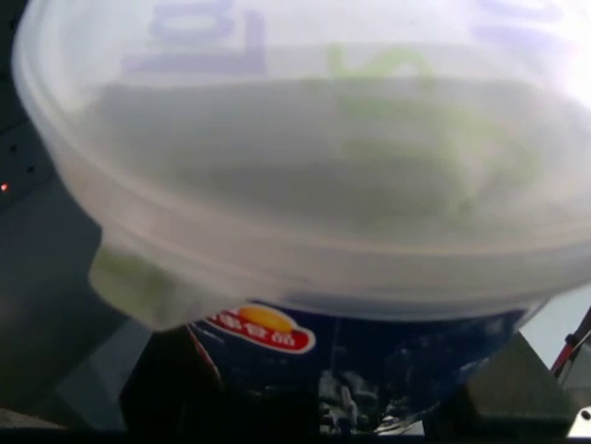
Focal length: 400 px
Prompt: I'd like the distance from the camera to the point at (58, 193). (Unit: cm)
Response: about 33.7 cm

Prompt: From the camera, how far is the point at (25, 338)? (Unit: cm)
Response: about 26.6 cm

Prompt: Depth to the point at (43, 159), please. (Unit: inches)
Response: about 13.1 in

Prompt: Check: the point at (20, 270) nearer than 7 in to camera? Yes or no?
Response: no

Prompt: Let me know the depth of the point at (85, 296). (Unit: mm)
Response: about 283 mm

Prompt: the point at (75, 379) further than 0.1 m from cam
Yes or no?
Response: yes

